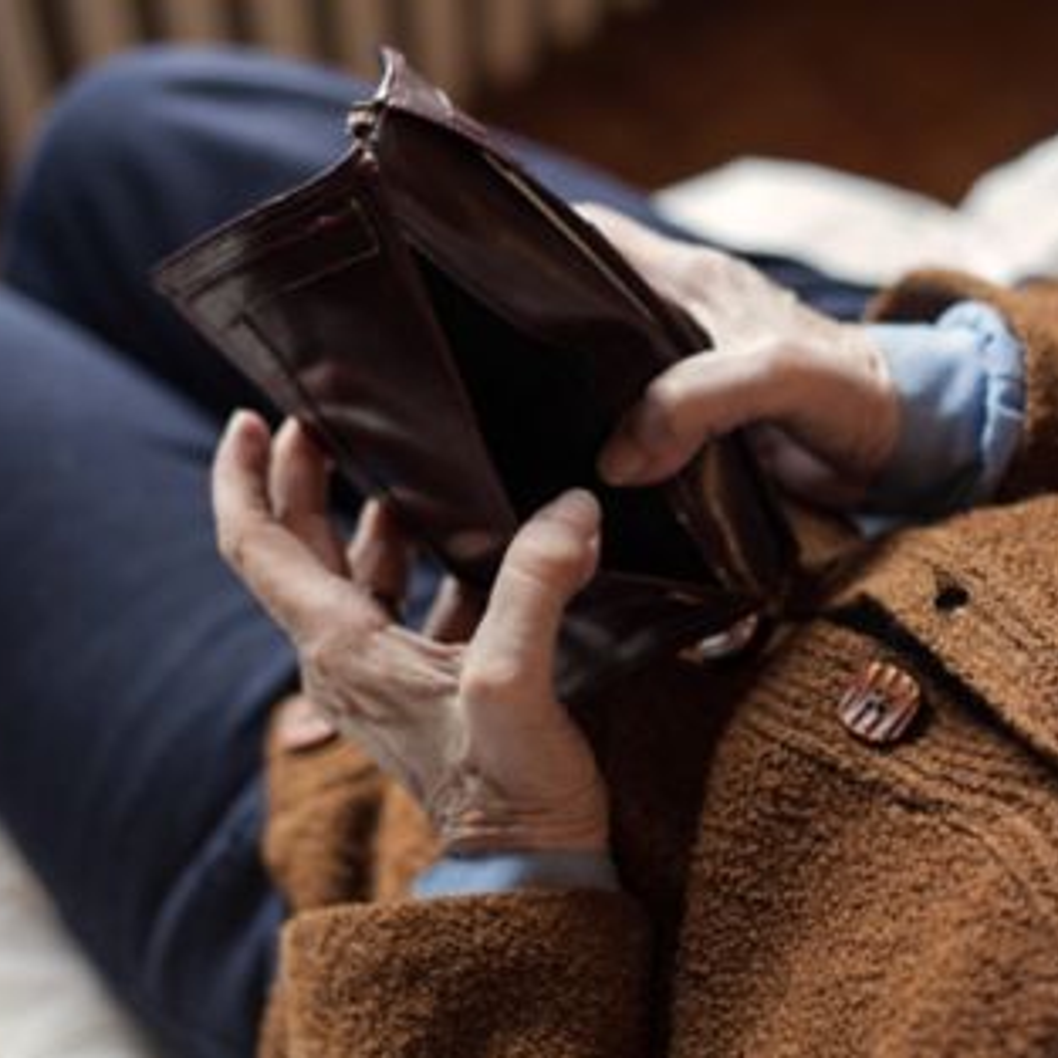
What's farther from the viewpoint: the spot at pixel (843, 741) or the spot at pixel (1, 336)? the spot at pixel (1, 336)
what is distance of the blue shirt cuff located at (951, 414) to the camera ~92.8 cm
In this photo, does the open wallet located at (488, 376) lie less than 100 cm from the point the shot was taken from? yep
Give the depth of the spot at pixel (812, 403) relative to the camera. ~90.3 cm
What's the range from the camera to the spot at pixel (140, 765)? ~98.5 cm
Based on this photo, what's the distance between the open wallet located at (488, 376) and the blue shirt cuff located at (951, 414)? ~16.3 cm
